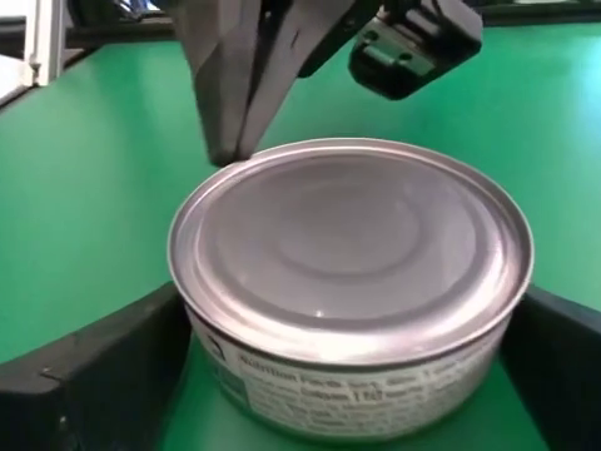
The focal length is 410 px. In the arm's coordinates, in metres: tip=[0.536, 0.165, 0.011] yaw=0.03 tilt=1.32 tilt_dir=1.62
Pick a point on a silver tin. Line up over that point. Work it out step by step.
Silver tin: pixel (352, 251)
Spot straight below the gripper: (344, 296)
Error right in the image ≈ 0.002 m
Error up in the image ≈ 0.000 m
Image right, in the arm's axes = (cos(yaw), sin(yaw)) = (cos(0.03), sin(0.03)) = (1.000, 0.030)
Image up, in the arm's axes = (-sin(yaw), cos(yaw)) = (-0.030, 1.000)
Move = error right × image right + error up × image up = 0.002 × (1.000, 0.030) + 0.000 × (-0.030, 1.000) = (0.002, 0.000) m
New position = tip + move = (0.536, 0.165) + (0.002, 0.000) = (0.538, 0.165) m
Distance to move = √(0.002² + 0.000²) = 0.002 m
Lined up before moving (within 0.02 m)? 0.002 < 0.02, so yes
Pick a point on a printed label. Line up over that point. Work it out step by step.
Printed label: pixel (323, 402)
Spot straight below the gripper: (344, 296)
Error right in the image ≈ -0.007 m
Error up in the image ≈ -0.029 m
Image right, in the arm's axes = (cos(yaw), sin(yaw)) = (cos(0.03), sin(0.03)) = (1.000, 0.030)
Image up, in the arm's axes = (-sin(yaw), cos(yaw)) = (-0.030, 1.000)
Move = error right × image right + error up × image up = -0.007 × (1.000, 0.030) + (-0.029) × (-0.030, 1.000) = (-0.006, -0.029) m
New position = tip + move = (0.536, 0.165) + (-0.006, -0.029) = (0.530, 0.136) m
Distance to move = √((-0.006)² + (-0.029)²) = 0.030 m
Lined up before moving (within 0.02 m)? 0.030 ≥ 0.02, so no
